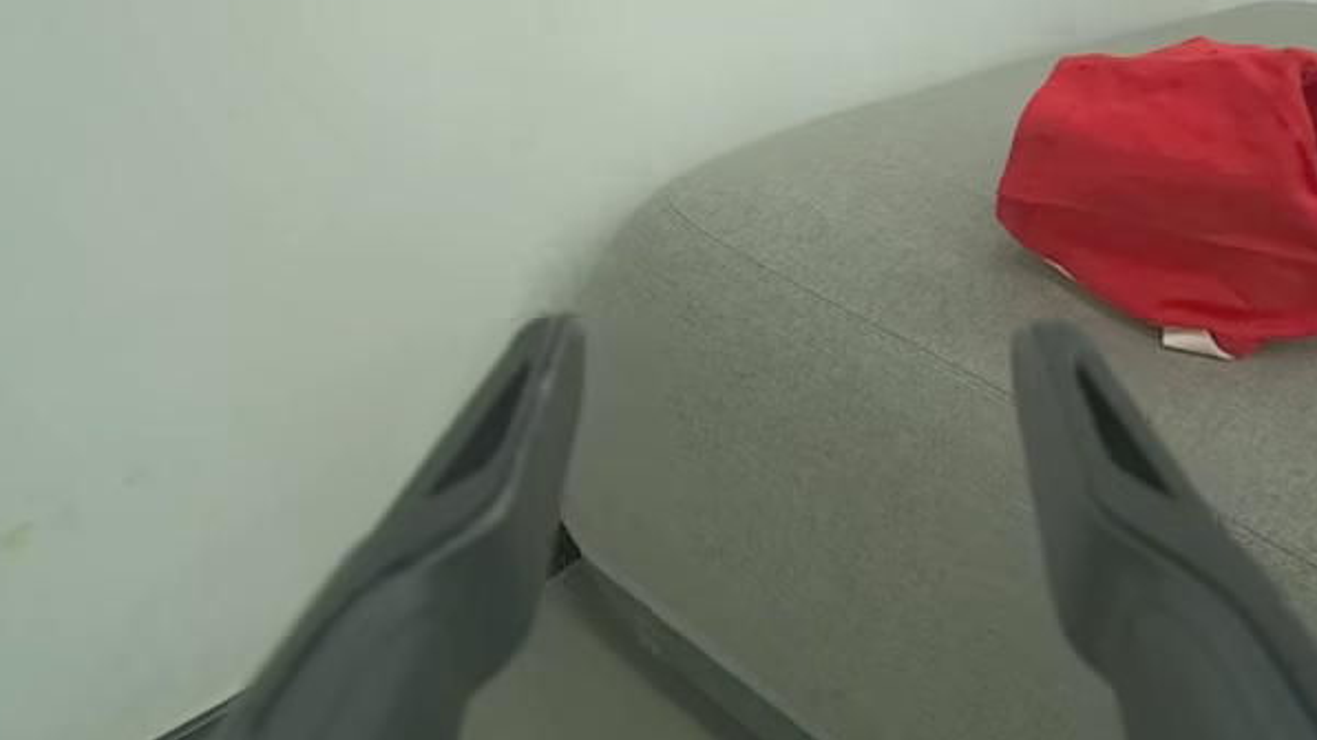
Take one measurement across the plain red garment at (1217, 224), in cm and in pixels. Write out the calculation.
Physical span ≈ 12.2 cm
Opposite edges: (1178, 327), (1286, 50)
Apparent span = √((1286 - 1178)² + (327 - 50)²) = 297 px
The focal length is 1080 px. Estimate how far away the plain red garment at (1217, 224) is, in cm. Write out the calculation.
Distance from the camera = focal length · physical span / apparent span = 1080 · 12.2 / 297 = 44.4 cm
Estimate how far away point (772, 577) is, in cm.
53.8
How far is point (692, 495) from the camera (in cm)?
55.7
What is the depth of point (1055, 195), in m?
0.466
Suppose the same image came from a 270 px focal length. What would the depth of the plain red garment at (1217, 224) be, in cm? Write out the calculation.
Distance from the camera = focal length · physical span / apparent span = 270 · 12.2 / 297 = 11.1 cm
